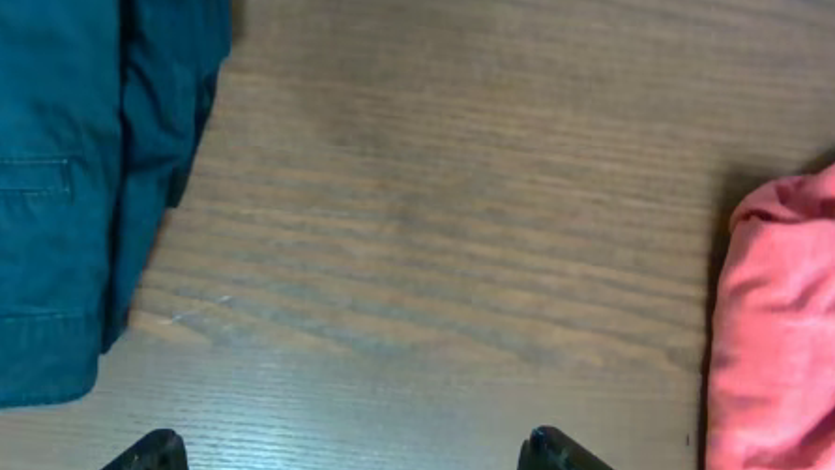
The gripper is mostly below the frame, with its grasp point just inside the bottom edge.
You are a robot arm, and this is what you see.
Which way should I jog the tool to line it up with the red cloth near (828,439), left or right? right
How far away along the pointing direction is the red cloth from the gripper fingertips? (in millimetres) 163mm
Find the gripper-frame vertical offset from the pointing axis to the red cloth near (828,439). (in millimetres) down by 153mm
